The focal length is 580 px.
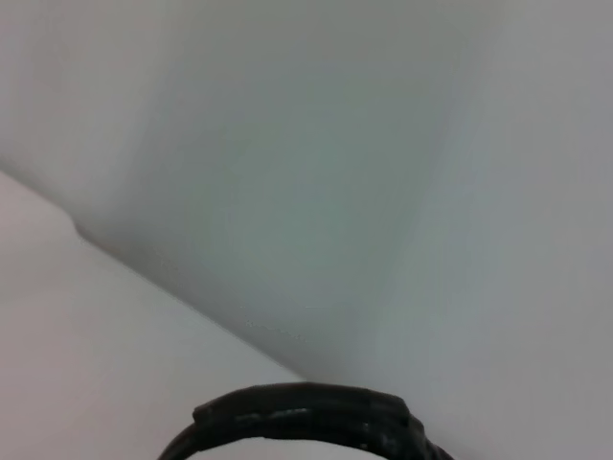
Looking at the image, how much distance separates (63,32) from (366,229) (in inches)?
15.38

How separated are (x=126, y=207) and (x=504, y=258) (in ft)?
1.22

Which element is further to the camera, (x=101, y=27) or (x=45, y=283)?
(x=101, y=27)

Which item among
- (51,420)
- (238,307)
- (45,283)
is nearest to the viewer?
(51,420)

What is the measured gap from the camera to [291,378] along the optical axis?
48.6 centimetres

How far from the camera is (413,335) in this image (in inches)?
18.64

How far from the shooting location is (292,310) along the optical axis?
1.706 feet

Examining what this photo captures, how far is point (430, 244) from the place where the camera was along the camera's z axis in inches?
17.99

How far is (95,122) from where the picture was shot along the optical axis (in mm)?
604

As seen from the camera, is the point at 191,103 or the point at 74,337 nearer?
the point at 74,337

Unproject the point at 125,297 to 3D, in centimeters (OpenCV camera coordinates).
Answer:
(-16.3, 5.8, 50.8)

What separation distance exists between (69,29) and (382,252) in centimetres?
40.6

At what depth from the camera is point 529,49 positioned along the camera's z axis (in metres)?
0.41

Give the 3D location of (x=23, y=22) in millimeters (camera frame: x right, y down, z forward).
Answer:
(-315, -227, 636)

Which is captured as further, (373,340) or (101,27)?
(101,27)

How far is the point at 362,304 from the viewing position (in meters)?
0.49

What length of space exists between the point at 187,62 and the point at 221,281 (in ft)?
0.68

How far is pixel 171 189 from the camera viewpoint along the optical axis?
1.861ft

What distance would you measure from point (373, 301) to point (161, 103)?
280 mm

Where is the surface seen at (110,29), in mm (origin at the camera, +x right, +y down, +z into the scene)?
(-202, -201, 583)

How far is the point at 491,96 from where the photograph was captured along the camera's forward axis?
0.42 meters

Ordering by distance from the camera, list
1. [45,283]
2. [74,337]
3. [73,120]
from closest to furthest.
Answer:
[74,337] → [45,283] → [73,120]

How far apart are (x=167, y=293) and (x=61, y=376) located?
0.15 meters
